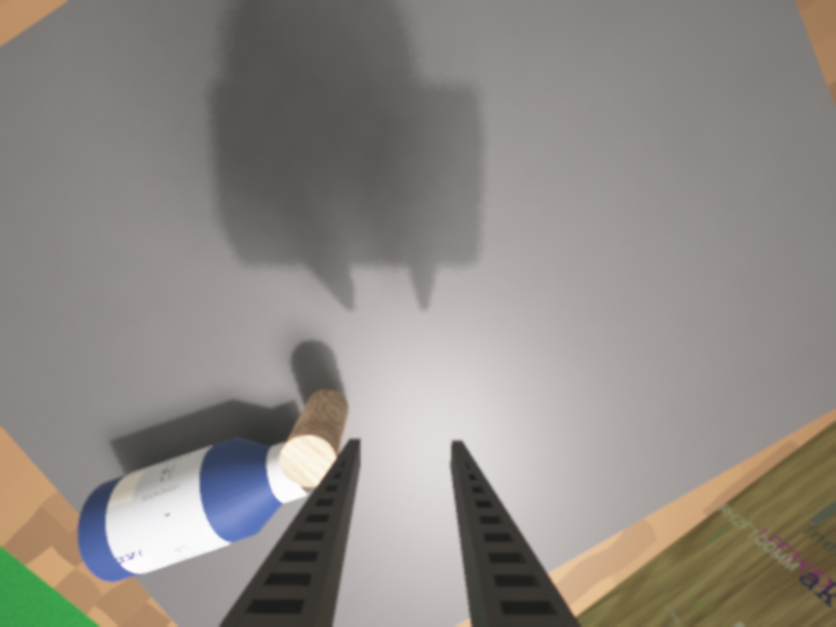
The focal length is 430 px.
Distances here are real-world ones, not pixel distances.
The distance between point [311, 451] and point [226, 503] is 2.2 in.
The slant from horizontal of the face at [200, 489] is 36°.
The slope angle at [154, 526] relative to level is 14°.
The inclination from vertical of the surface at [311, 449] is 90°.
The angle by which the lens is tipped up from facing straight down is 11°.
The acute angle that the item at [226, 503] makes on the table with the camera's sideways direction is 18°.
